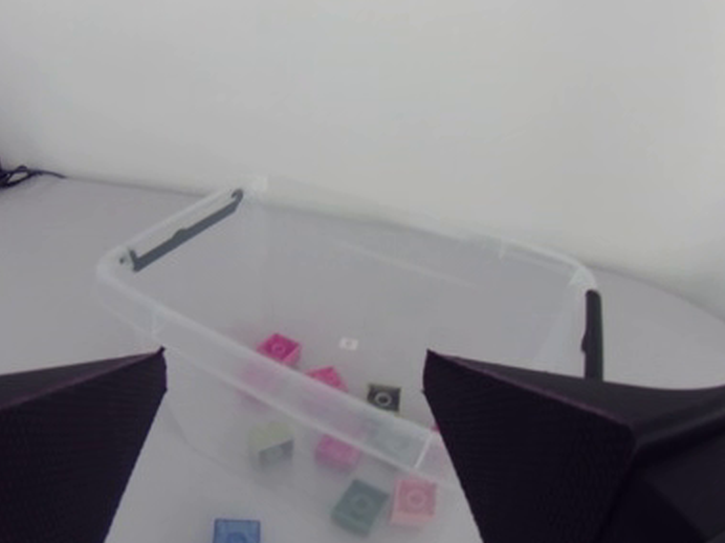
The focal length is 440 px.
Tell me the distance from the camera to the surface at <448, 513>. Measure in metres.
0.205
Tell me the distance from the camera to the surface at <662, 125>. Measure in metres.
0.503
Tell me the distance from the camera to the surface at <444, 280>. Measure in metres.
0.323
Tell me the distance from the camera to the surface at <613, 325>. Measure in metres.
0.516
